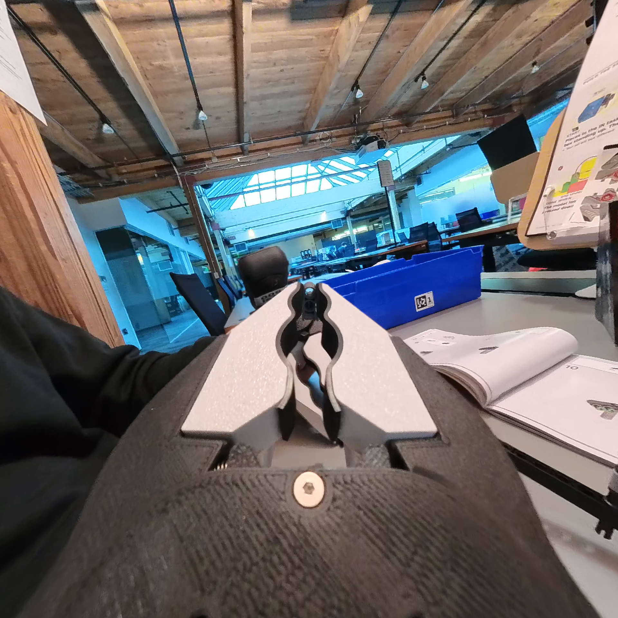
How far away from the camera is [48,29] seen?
2.306m

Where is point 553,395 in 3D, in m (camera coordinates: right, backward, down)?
(0.196, -0.208, 0.069)

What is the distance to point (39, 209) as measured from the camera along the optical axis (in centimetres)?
65.1

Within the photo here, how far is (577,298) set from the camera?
39.8cm

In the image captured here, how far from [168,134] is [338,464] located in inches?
191.71

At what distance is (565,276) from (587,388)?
441 millimetres

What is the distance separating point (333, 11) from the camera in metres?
2.861

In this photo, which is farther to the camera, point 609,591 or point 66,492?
point 66,492

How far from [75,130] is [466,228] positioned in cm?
594.8

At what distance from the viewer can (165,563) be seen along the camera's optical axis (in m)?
0.041

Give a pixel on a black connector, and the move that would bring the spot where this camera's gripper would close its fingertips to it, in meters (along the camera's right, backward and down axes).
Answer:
(308, 302), offset (0.000, 0.013, 0.011)

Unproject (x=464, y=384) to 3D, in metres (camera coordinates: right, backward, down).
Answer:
(0.137, -0.228, 0.066)

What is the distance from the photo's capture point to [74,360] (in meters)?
0.327

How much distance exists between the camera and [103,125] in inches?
132.32

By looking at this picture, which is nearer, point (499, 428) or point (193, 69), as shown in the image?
point (499, 428)

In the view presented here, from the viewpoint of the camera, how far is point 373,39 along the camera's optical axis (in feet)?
11.102

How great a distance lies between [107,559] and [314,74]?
502.3 centimetres

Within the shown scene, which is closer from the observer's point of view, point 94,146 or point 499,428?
point 499,428
